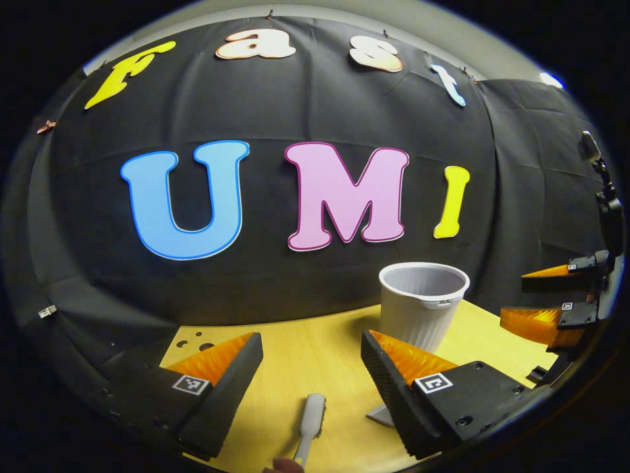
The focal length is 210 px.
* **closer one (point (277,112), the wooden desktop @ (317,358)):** point (277,112)
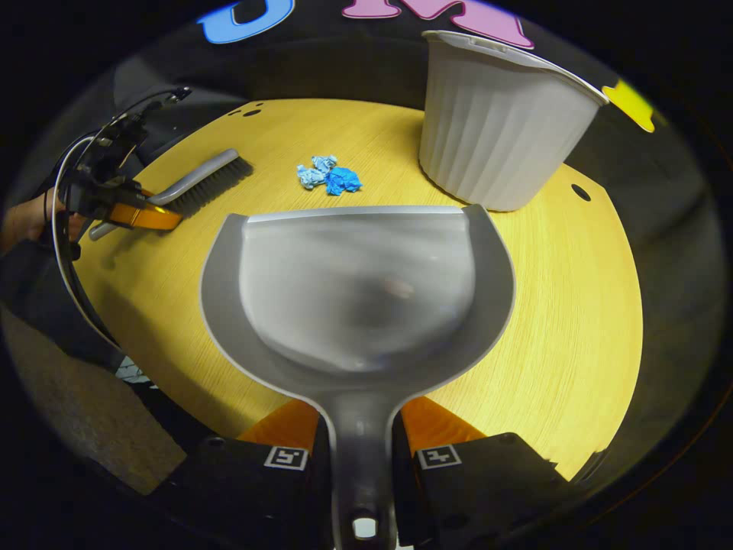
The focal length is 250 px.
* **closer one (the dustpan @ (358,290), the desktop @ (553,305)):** the dustpan
